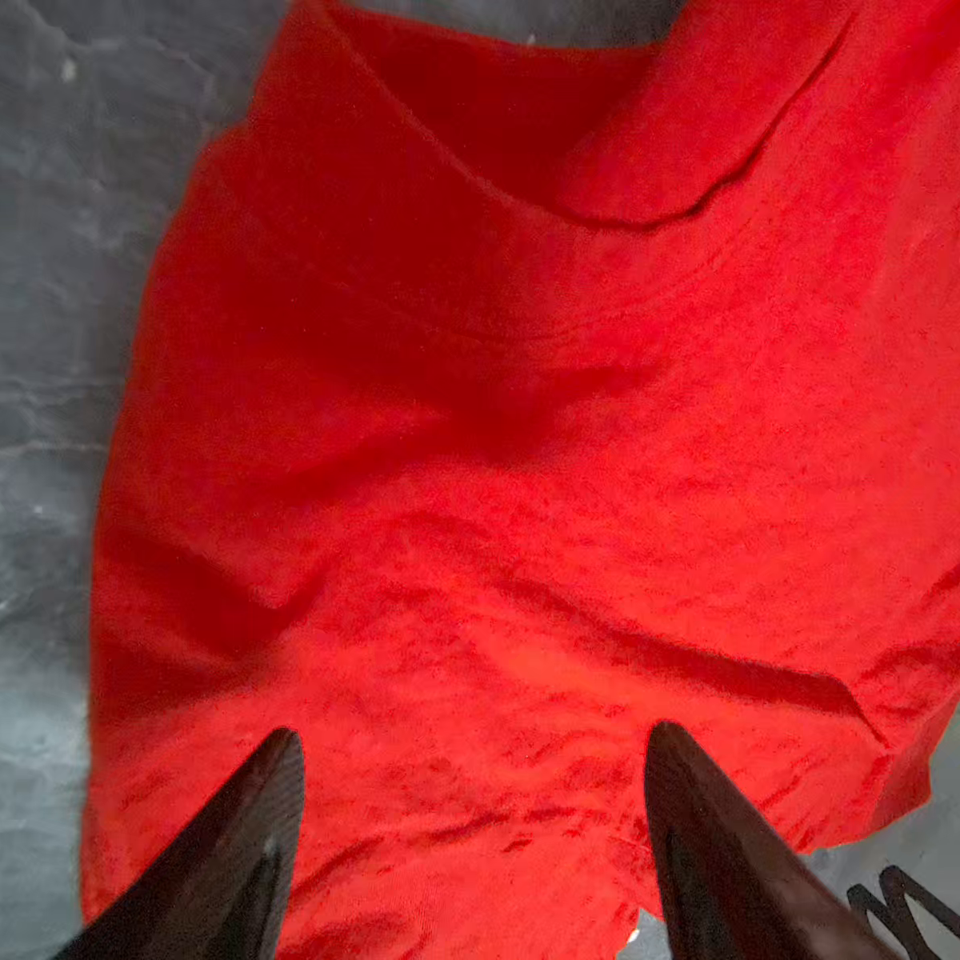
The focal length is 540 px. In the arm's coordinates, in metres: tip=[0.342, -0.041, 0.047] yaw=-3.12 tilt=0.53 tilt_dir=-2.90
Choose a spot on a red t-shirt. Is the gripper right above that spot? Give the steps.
Red t-shirt: pixel (539, 498)
Going straight down, the gripper lands at: (392, 652)
Error right in the image ≈ 0.038 m
Error up in the image ≈ 0.028 m
Image right, in the arm's axes = (cos(yaw), sin(yaw)) = (cos(-3.12), sin(-3.12)) = (-1.000, -0.022)
Image up, in the arm's axes = (-sin(yaw), cos(yaw)) = (0.022, -1.000)
Move = error right × image right + error up × image up = 0.038 × (-1.000, -0.022) + 0.028 × (0.022, -1.000) = (-0.037, -0.029) m
Goal = tip + move = (0.342, -0.041) + (-0.037, -0.029) = (0.305, -0.070) m
Distance to move = √((-0.037)² + (-0.029)²) = 0.047 m
Lined up (within 0.02 m)? 0.047 ≥ 0.02, so no
